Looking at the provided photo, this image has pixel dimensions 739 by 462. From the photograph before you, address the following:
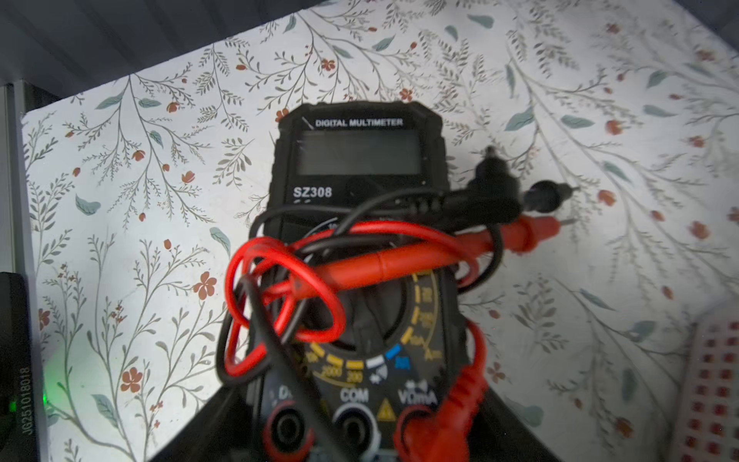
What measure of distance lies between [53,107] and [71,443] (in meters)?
0.295

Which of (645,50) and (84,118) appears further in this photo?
(645,50)

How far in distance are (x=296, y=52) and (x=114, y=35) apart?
0.661ft

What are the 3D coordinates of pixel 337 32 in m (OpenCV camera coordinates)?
(-0.024, -0.207, 0.295)

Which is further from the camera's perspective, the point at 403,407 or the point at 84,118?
the point at 84,118

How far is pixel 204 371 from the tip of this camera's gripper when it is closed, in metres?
0.159

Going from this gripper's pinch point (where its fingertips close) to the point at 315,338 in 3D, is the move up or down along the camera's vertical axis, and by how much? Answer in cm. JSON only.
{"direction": "up", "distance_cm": 2.0}

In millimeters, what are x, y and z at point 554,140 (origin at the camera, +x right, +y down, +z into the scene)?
(190, -79, 251)

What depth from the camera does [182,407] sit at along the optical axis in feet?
0.612

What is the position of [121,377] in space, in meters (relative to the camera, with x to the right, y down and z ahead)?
(-0.177, 0.104, 0.192)

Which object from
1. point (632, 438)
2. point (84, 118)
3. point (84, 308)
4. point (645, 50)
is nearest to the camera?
point (632, 438)

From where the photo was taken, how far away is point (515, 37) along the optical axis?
11.46 inches

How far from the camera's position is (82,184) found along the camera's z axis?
0.240m

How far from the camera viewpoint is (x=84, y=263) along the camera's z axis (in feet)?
0.716

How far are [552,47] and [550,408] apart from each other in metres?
0.333

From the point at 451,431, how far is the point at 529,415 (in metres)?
0.177

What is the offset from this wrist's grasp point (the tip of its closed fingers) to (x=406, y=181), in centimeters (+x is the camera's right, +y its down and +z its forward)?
(1.9, -6.8, 0.9)

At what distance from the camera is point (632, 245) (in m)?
0.220

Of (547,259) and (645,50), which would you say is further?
(645,50)

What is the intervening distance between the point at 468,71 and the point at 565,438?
309 mm

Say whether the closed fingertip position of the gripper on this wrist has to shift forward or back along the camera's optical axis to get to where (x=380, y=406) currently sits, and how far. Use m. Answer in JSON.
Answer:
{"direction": "back", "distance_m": 0.023}

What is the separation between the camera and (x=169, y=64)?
282 mm

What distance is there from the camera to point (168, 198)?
23.5cm

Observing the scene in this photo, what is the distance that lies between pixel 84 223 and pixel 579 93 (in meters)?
0.489

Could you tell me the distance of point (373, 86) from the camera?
0.272 m

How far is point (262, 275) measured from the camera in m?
0.084

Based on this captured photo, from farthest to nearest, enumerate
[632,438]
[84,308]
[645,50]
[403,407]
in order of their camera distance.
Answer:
[645,50]
[84,308]
[632,438]
[403,407]
